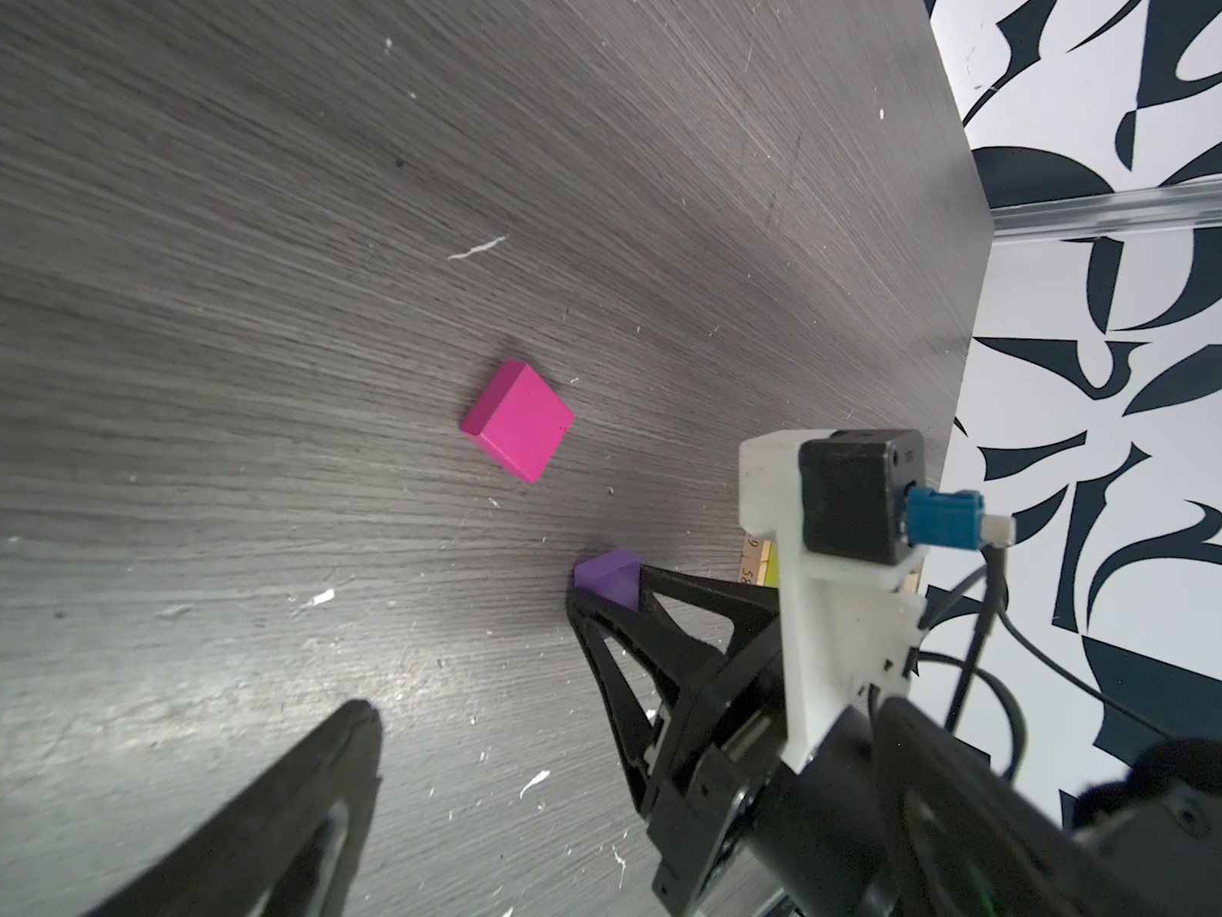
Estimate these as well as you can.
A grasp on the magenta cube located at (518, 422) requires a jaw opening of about 0.032 m.
